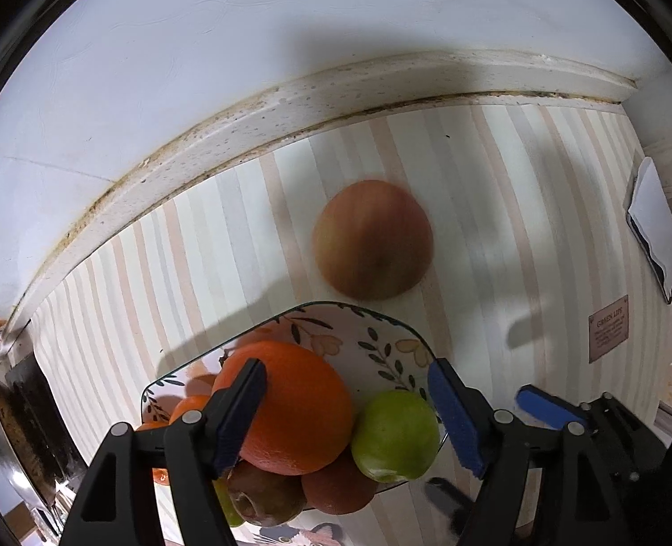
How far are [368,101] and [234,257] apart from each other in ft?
0.49

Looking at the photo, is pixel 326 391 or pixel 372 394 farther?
pixel 372 394

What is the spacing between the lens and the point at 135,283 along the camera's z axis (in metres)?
0.21

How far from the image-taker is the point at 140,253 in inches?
8.07

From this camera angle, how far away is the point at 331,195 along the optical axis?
0.606ft

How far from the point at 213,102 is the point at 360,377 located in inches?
8.10

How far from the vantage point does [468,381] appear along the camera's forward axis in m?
0.18

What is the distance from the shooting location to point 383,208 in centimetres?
17.5

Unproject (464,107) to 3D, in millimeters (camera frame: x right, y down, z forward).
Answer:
(100, -134, 170)

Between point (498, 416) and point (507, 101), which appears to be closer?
point (498, 416)

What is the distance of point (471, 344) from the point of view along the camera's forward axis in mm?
177

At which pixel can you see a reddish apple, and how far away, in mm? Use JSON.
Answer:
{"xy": [373, 240], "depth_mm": 176}

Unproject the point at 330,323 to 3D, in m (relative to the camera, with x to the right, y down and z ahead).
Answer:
(-0.003, 0.032, 0.169)

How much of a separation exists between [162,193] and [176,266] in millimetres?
64

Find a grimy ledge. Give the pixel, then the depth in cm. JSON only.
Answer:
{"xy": [255, 116], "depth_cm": 14.9}

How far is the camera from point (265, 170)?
18.9 cm

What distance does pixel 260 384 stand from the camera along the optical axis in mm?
110

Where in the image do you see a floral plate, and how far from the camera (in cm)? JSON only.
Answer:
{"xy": [388, 338], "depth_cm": 16.3}

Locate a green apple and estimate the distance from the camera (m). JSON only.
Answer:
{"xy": [395, 436], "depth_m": 0.124}

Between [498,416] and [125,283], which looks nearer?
[498,416]

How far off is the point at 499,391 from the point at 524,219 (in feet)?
0.45
